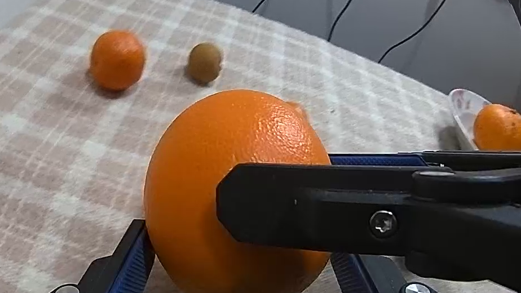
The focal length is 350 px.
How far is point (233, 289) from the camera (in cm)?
8.9
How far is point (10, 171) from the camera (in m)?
0.14
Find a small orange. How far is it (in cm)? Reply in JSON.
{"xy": [119, 54], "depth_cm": 18.7}
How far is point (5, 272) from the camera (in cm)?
10.6
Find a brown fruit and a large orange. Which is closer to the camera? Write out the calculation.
Brown fruit: pixel (203, 64), depth ~ 22.8 cm
Large orange: pixel (225, 130), depth ~ 9.9 cm
Depths: 9.9 < 22.8
Answer: large orange
